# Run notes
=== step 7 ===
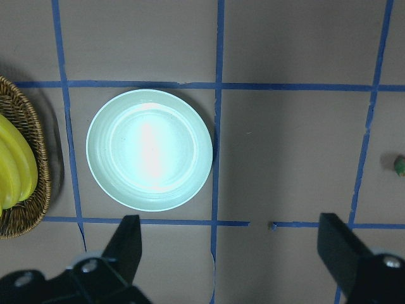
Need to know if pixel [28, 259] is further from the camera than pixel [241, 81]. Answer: yes
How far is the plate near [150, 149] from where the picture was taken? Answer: ~18.7 inches
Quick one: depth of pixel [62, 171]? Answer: ~19.6 inches
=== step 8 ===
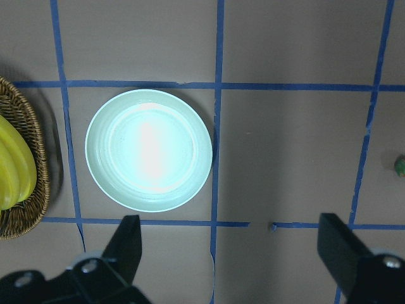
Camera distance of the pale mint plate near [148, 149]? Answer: ~18.7 inches
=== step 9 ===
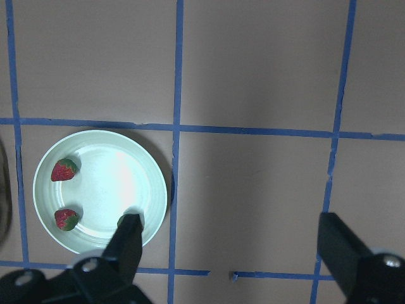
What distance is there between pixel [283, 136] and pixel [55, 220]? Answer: ~14.5 inches
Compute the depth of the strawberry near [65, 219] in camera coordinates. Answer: ~17.1 inches
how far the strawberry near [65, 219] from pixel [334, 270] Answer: ~16.0 inches
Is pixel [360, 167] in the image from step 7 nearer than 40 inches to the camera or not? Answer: yes
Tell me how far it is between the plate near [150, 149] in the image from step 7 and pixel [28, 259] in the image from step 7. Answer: ~12.8 inches
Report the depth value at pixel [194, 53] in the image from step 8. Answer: ~17.2 inches
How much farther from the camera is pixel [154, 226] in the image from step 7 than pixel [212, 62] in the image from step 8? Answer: 3.3 inches
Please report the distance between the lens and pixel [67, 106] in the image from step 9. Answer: ~17.2 inches
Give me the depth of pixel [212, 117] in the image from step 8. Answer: ~18.3 inches
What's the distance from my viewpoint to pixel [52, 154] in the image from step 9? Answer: ~16.8 inches
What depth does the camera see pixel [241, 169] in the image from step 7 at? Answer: ~19.3 inches
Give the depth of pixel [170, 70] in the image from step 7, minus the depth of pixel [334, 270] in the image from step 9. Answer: 12.6 inches
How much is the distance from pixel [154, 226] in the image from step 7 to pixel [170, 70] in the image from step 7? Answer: ~10.6 inches
